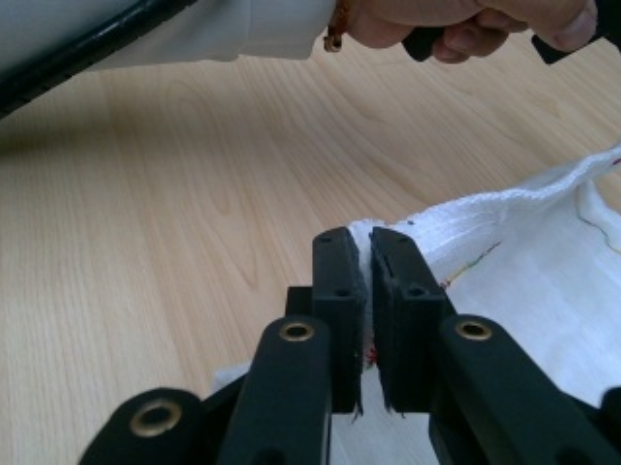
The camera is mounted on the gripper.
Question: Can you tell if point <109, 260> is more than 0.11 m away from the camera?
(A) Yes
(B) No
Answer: A

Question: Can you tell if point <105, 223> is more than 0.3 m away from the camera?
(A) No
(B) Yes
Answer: A

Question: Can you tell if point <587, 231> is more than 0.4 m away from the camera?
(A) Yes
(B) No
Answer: B

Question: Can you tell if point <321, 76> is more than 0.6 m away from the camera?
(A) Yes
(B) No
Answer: B

